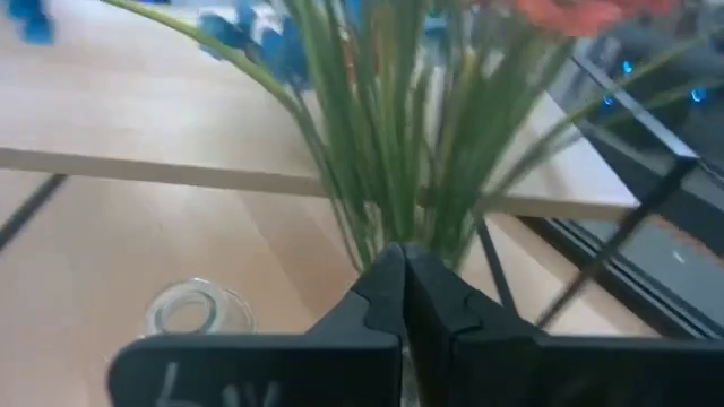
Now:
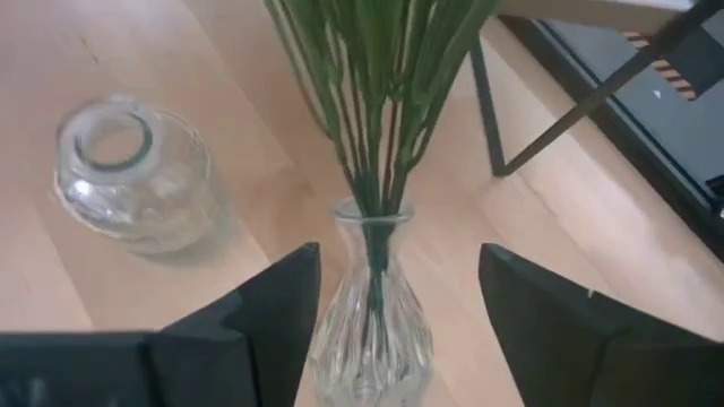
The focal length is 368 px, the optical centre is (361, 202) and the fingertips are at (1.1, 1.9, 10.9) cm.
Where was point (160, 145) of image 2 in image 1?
[222, 320]
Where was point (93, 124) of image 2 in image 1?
[172, 300]
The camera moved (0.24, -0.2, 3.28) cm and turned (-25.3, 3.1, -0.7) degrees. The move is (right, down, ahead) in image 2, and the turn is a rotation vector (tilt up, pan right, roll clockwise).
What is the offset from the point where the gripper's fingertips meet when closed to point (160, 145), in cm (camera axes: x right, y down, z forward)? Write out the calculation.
Same point in image 1: (222, 320)
Lens distortion: small
With the camera's turn undone = (222, 320) rotated by (25.3, -3.1, 0.7) degrees = (204, 152)
Parallax in x = 204 − 160 = 44 px
Pixels from centre = 204 − 361 = -157 px
Depth = (focal length × move right − pixels from centre × move ahead) ÷ parallax = (368 × 0.24 − (-157) × 3.28) ÷ 44 = (88.32 − (-514.96)) ÷ 44 = 603.28 ÷ 44 = 13.7 cm
Right of the camera = (x − centre x) × depth ÷ focal length = (160 − 361) × 13.7 ÷ 368 = -7.5 cm
Down from the camera = (y − centre y) × depth ÷ focal length = (145 − 202) × 13.7 ÷ 368 = -2.1 cm
From the fingertips = (right, down, depth) − fingertips = (-7.5, -2.1, 13.7) − (1.1, 1.9, 10.9) = (-8.6, -4.0, 2.8) cm
Would the fingertips close on that exact spot? no
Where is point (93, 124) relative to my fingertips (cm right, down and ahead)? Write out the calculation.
Same point in image 1: (172, 300)
Lens distortion: small
With the camera's turn undone = (172, 300) rotated by (25.3, -3.1, 0.7) degrees = (149, 132)
Parallax in x = 149 − 93 = 56 px
Pixels from centre = 149 − 361 = -212 px
Depth = (focal length × move right − pixels from centre × move ahead) ÷ parallax = (368 × 0.24 − (-212) × 3.28) ÷ 56 = (88.32 − (-695.36)) ÷ 56 = 783.68 ÷ 56 = 14.0 cm
Right of the camera = (x − centre x) × depth ÷ focal length = (93 − 361) × 14.0 ÷ 368 = -10.2 cm
Down from the camera = (y − centre y) × depth ÷ focal length = (124 − 202) × 14.0 ÷ 368 = -3.0 cm
From the fingertips = (right, down, depth) − fingertips = (-10.2, -3.0, 14.0) − (1.1, 1.9, 10.9) = (-11.3, -4.9, 3.1) cm
Would the fingertips close on that exact spot? no
